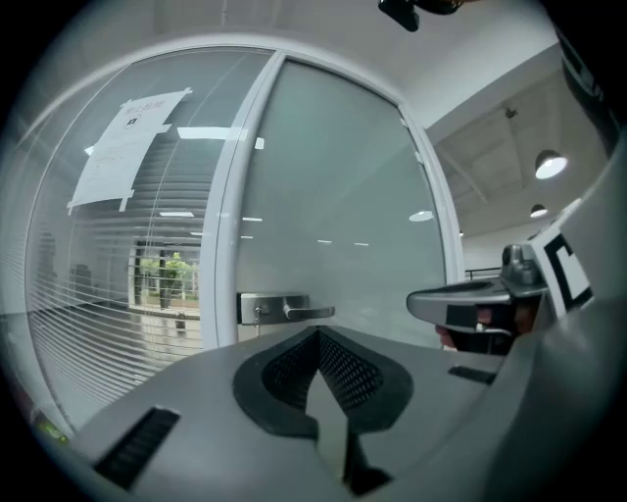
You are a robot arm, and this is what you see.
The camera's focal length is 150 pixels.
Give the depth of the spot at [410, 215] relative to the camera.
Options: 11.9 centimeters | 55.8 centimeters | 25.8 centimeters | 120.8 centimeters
55.8 centimeters

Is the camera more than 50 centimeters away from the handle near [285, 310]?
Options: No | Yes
No

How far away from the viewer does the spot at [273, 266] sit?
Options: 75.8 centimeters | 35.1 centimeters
35.1 centimeters

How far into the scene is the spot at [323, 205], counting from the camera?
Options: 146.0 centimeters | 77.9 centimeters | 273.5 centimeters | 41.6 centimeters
41.6 centimeters

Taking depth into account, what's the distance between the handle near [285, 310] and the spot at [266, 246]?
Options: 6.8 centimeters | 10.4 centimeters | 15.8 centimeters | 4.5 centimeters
15.8 centimeters

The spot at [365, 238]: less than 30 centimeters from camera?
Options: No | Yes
No

